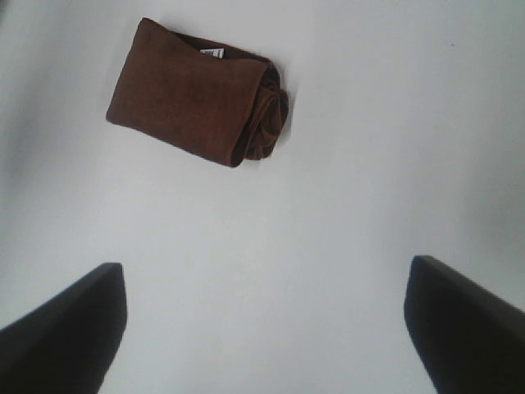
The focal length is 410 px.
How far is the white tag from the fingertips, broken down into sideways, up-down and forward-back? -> Left: 4 cm, up: 5 cm, forward: 34 cm
